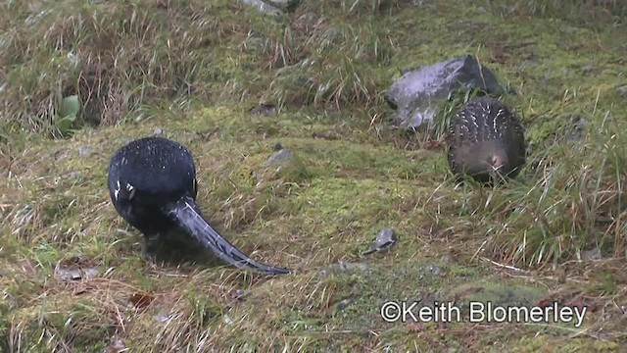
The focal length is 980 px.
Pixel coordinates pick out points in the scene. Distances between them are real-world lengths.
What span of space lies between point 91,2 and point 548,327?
5223mm

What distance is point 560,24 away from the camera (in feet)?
25.3

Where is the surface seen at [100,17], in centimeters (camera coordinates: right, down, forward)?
(-163, -122, 746)

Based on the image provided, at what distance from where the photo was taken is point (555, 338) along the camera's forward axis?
11.8 ft

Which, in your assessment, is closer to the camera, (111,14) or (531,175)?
(531,175)

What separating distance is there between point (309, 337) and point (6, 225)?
222cm

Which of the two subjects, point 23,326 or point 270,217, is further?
point 270,217

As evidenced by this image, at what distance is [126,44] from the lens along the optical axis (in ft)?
24.0

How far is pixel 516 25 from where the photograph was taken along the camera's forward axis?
25.3ft

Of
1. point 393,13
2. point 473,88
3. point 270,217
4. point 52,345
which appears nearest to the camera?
point 52,345

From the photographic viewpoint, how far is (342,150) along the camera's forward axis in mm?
6031

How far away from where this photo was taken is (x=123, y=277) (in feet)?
15.3

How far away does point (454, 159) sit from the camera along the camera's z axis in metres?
5.57

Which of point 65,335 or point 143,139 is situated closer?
point 65,335

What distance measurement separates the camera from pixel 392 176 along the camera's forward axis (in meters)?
5.68

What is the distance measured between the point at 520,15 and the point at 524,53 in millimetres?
616

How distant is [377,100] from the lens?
6895 mm

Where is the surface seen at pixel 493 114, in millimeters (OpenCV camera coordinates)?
(1051, -364, 5703)

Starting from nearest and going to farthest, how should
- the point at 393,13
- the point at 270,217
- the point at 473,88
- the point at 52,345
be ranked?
1. the point at 52,345
2. the point at 270,217
3. the point at 473,88
4. the point at 393,13

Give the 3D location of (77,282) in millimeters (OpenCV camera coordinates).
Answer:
(-1116, 503, 4621)

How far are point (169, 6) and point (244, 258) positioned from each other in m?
3.73

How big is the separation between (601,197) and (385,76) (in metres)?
2.95

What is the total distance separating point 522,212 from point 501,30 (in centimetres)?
346
